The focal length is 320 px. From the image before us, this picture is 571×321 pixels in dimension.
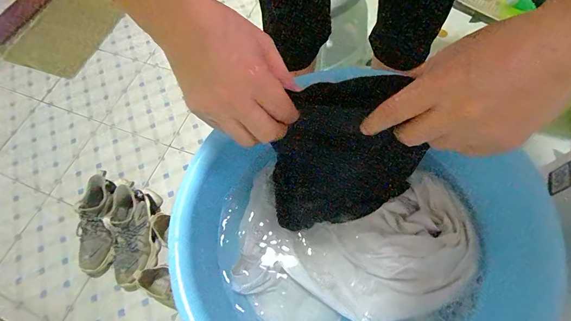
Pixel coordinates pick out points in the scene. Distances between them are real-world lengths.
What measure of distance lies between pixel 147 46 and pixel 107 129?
1.322 feet

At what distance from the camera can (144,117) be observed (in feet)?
3.752

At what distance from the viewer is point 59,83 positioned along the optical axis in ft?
4.045

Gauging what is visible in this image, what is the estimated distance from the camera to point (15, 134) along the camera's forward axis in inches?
44.48

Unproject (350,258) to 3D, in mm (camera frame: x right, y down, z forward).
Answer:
(80, 119, 387)

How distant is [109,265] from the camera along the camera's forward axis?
0.884m

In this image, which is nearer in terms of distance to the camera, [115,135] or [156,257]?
[156,257]

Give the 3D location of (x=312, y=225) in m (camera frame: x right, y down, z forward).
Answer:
(0.036, 0.086, 0.421)

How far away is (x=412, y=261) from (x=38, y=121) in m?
1.327

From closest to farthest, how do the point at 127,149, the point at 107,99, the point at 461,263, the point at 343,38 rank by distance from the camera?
the point at 461,263 < the point at 343,38 < the point at 127,149 < the point at 107,99

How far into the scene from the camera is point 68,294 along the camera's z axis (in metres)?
0.864

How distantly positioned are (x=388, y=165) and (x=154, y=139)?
900 mm

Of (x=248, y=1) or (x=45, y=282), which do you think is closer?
(x=45, y=282)

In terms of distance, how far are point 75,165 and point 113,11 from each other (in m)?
0.861

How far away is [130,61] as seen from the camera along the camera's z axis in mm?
1275

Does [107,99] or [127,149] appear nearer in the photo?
[127,149]

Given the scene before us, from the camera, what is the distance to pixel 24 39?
4.398 feet

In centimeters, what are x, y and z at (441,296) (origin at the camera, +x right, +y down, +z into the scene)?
(17.4, 15.2, 35.4)

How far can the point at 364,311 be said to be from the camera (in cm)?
36.5

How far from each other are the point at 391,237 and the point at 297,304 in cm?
14.1

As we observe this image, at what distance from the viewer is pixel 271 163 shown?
44.8cm

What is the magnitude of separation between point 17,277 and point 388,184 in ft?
3.461

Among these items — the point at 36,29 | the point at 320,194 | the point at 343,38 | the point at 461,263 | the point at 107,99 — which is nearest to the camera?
the point at 461,263
